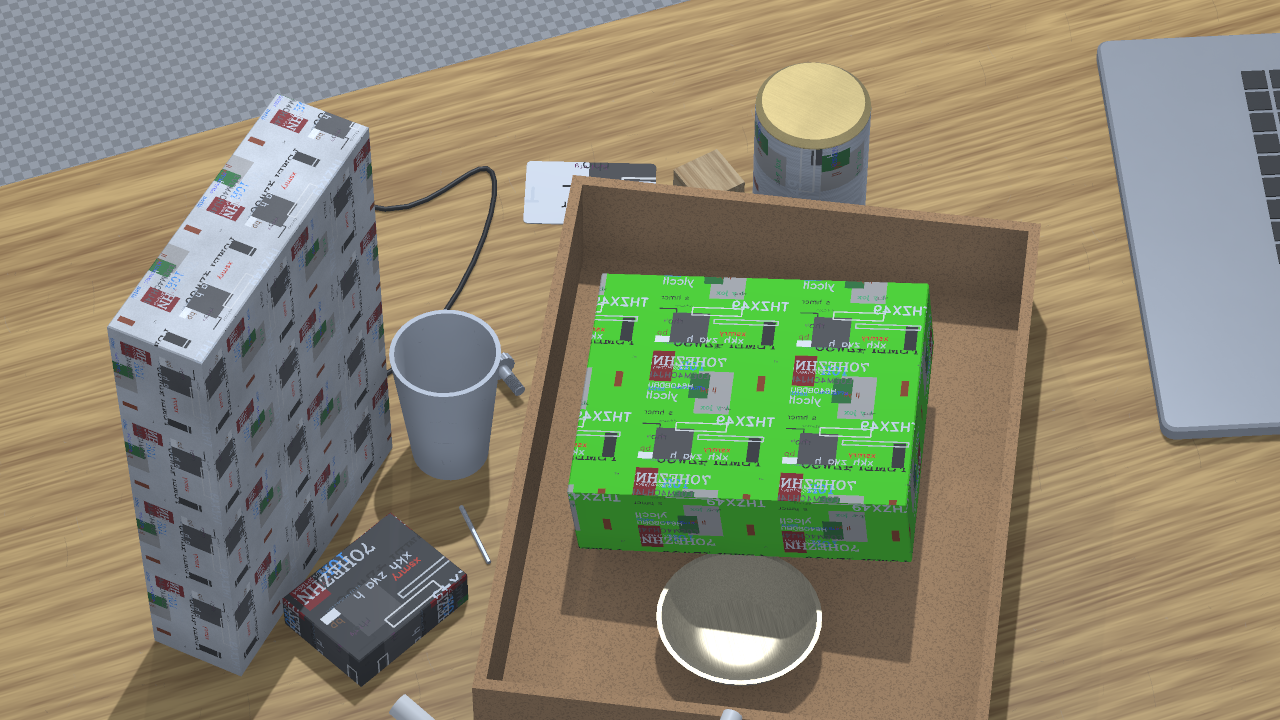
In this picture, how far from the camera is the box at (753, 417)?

Approximately 2.64 m.

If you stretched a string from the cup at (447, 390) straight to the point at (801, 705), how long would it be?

Approximately 0.31 m.

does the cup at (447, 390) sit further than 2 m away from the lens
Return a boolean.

True

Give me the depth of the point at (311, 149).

Approximately 2.50 m.

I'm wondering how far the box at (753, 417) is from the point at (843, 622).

Approximately 0.14 m.

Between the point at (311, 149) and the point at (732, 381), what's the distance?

Approximately 0.32 m.

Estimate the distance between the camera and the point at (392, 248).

Approximately 2.85 m.

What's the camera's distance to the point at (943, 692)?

Approximately 2.63 m.

